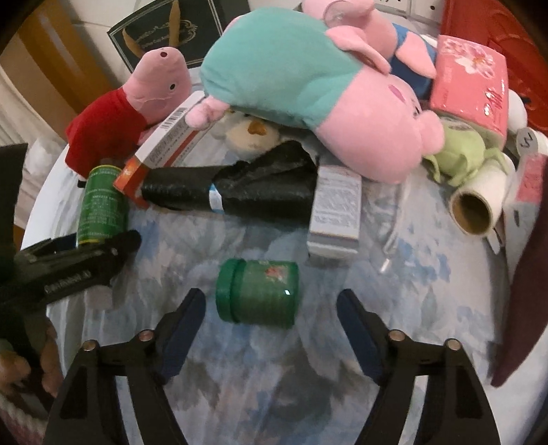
Work out which of the spot at pixel 198,298 and the spot at pixel 178,276 is closer to the camera. Tell me briefly. Answer: Closer: the spot at pixel 198,298
Tell me the distance from the viewpoint to the spot at pixel 299,68. Answer in inches. Tell me briefly. Answer: Depth: 4.0in.
Tell me how far into the scene the spot at pixel 127,128 sits, measured from the camera. Answer in inches. Tell me briefly. Answer: 7.5in from the camera.
Camera-to-spot at pixel 182,404 range, in inches? Tell me briefly. Answer: Approximately 4.2in.
Estimate how far from the lens the spot at pixel 362,170 is. Answer in inches. Tell me briefly. Answer: I'd say 5.0in.
Where along the depth axis is the spot at pixel 262,282, counting from the camera, in inches? Tell me briefly. Answer: The spot at pixel 262,282 sits about 4.4in away.
Please give distance of the spot at pixel 127,128 from the spot at pixel 262,282. Answer in inches. Tell me briefly. Answer: My estimate is 9.1in.
distance the spot at pixel 299,68 and the spot at pixel 198,298
Answer in inches. Tell me briefly. Answer: They're about 5.5in apart.
